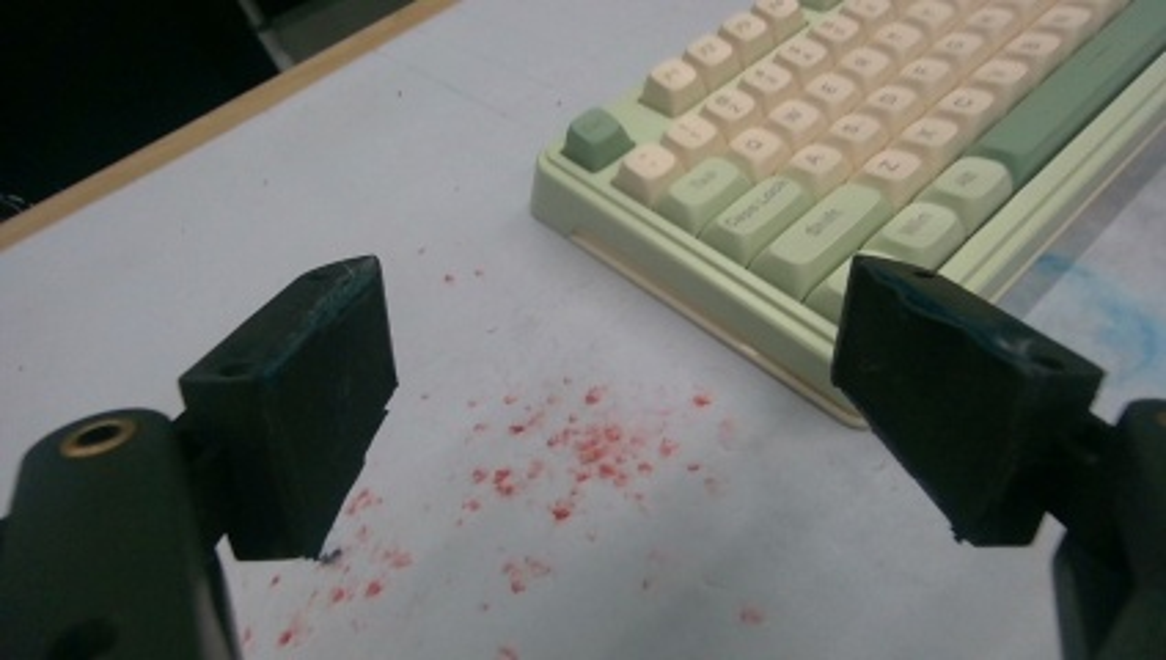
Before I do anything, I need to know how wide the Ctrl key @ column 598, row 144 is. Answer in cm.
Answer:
~2.0 cm
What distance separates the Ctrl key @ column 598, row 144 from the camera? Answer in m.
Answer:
~0.199 m
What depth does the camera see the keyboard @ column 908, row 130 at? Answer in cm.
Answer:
~18.1 cm
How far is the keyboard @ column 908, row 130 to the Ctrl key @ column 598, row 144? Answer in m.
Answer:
~0.096 m
